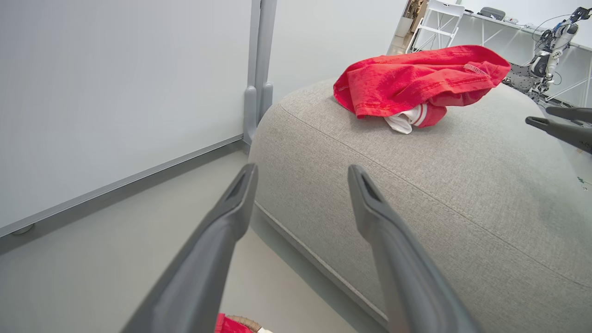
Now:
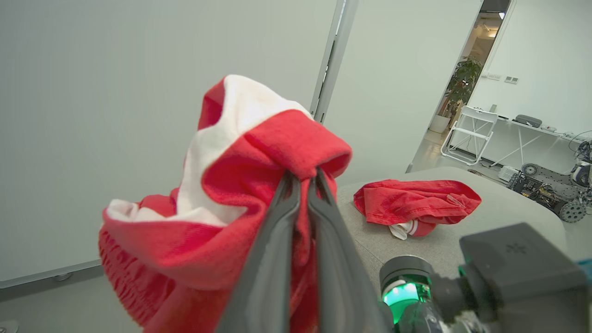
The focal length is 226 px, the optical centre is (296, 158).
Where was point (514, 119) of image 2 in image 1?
[479, 12]
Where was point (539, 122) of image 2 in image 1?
[503, 14]
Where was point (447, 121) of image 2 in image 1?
[410, 24]
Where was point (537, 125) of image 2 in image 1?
[501, 17]
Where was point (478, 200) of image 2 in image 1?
[506, 66]
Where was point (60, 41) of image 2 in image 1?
out of view
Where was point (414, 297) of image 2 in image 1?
out of view
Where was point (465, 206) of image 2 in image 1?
[491, 75]
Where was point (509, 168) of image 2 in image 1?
hidden
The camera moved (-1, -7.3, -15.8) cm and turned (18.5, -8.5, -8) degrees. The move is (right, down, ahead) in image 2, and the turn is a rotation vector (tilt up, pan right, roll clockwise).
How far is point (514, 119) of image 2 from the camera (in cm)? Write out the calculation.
In image 1: (479, 12)
Lens distortion: too large to triangulate
Depth by eye: about 288.6 cm
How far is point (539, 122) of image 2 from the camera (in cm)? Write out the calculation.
In image 1: (503, 14)
Lens distortion: too large to triangulate
Depth by eye: about 271.0 cm
